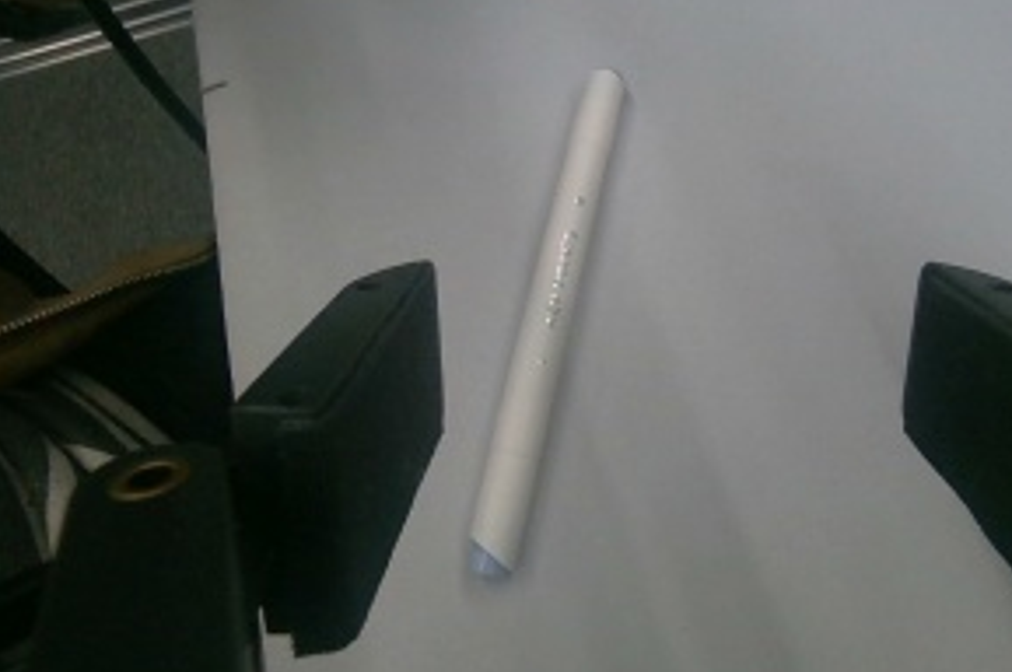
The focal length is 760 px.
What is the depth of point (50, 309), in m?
0.269
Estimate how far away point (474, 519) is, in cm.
18.4
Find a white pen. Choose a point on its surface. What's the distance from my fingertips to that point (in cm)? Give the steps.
Where the fingertips would meet: at (655, 306), depth ≈ 11.2 cm
White pen: at (530, 383), depth ≈ 19.6 cm
Ahead = object depth − fingertip depth = 19.6 − 11.2 = 8.4 cm
Right of the fingertips ≈ -2.5 cm
Down from the fingertips ≈ 2.5 cm
Total distance = √(ahead² + right² + down²) = √(8.4² + (-2.5)² + 2.5²) = 9.1 cm
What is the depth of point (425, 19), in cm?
26.1
